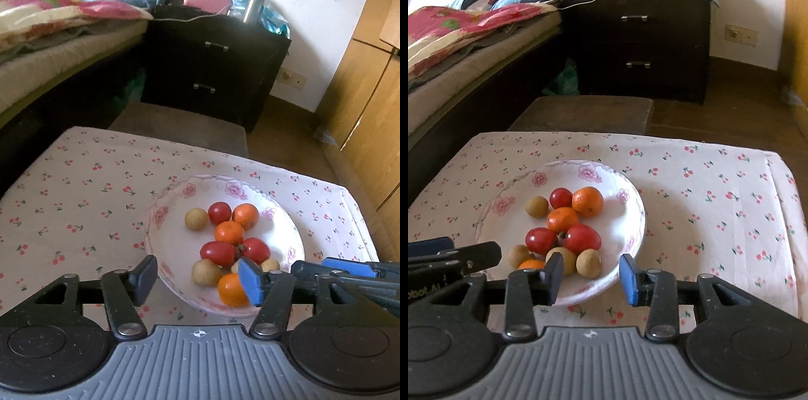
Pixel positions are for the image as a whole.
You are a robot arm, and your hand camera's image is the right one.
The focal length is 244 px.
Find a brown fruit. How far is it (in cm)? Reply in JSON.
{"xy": [588, 263], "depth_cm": 21.6}
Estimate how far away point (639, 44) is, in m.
0.769
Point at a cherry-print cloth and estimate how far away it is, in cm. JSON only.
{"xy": [719, 211], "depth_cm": 25.9}
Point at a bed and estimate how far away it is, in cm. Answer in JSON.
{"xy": [409, 67], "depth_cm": 31.8}
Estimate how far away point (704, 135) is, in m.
0.782
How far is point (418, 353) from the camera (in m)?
0.038
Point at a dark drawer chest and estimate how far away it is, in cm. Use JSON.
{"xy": [641, 41], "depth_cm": 75.6}
